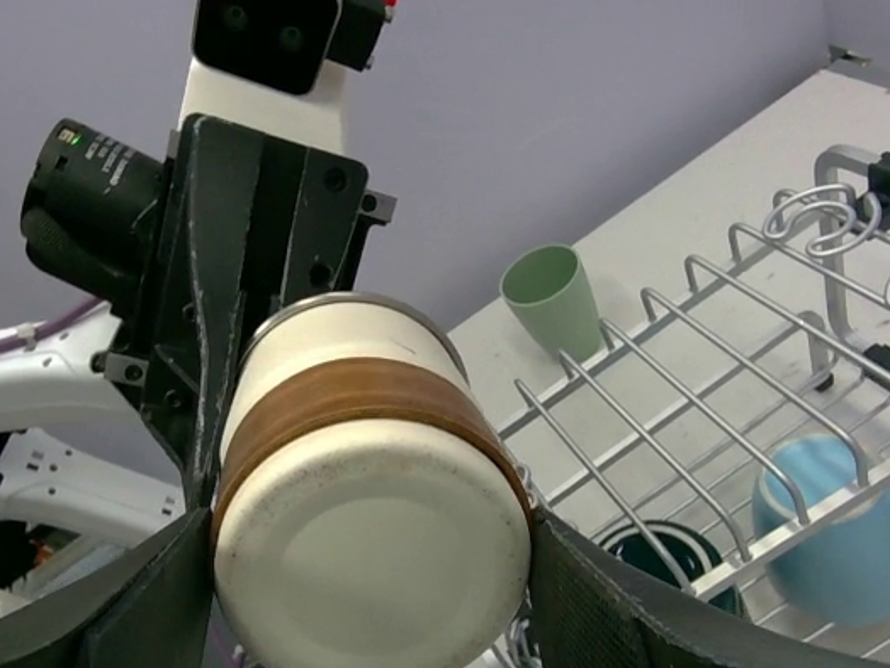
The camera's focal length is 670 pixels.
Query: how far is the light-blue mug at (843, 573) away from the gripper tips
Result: ~33.8 cm.
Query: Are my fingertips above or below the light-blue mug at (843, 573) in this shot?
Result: Above.
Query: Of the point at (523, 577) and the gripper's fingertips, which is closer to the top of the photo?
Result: The gripper's fingertips.
